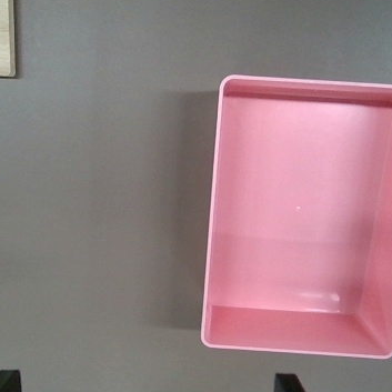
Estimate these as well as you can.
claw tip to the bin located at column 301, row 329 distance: 449 mm
